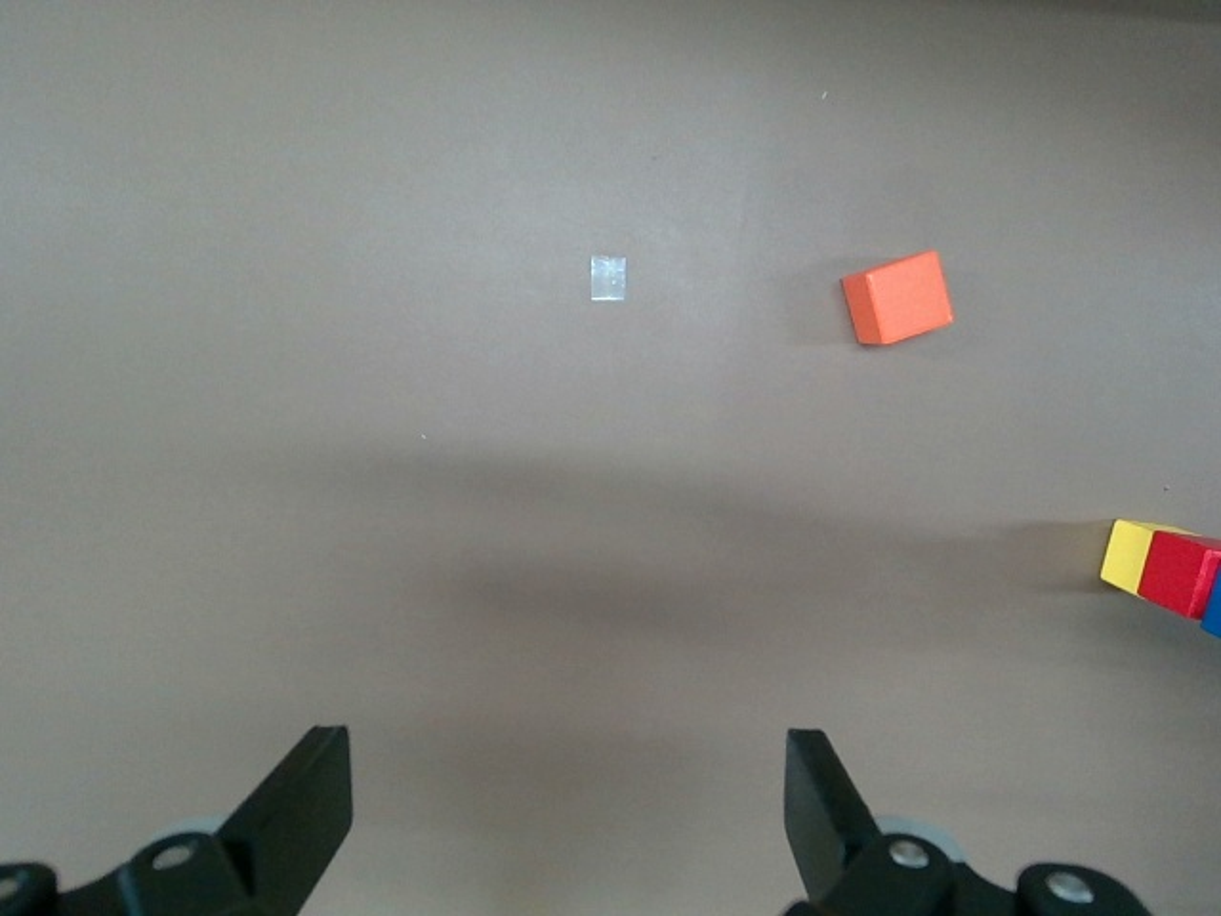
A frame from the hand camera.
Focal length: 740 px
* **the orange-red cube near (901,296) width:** 6.1cm
